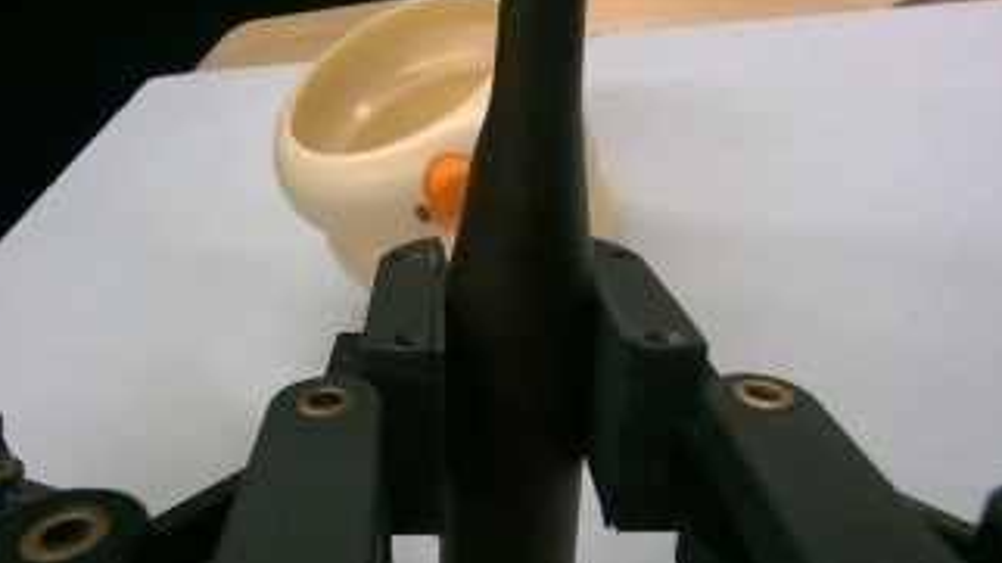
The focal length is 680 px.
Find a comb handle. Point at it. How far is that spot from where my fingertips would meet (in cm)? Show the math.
Where the fingertips would meet: at (509, 350), depth ≈ 11.2 cm
Comb handle: at (515, 325), depth ≈ 8.7 cm
Forward = object depth − fingertip depth = 8.7 − 11.2 = -2.5 cm
Right of the fingertips ≈ -0.1 cm
Down from the fingertips ≈ -0.5 cm
Straight-line distance = √(forward² + right² + down²) = √((-2.5)² + (-0.1)² + (-0.5)²) = 2.6 cm
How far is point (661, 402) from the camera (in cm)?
7.8
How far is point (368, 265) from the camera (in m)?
0.225
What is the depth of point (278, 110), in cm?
44.7
